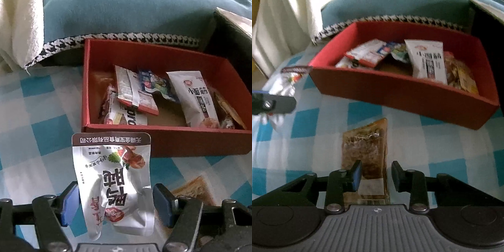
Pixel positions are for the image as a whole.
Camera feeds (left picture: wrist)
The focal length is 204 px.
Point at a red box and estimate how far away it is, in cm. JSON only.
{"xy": [170, 138], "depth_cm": 24.3}
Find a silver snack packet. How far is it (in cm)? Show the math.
Pixel: (115, 185)
Endpoints: (110, 131), (115, 230)
Apparent span = √((115 - 110)² + (230 - 131)²) = 99 px
Actual span ≈ 8.0 cm
Distance = focal length · actual span / apparent span = 204 · 8.0 / 99 = 16.5 cm
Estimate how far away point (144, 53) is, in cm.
33.7
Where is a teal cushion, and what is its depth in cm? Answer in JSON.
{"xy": [129, 5], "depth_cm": 28.9}
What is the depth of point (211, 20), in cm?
36.0
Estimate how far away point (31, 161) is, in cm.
25.0
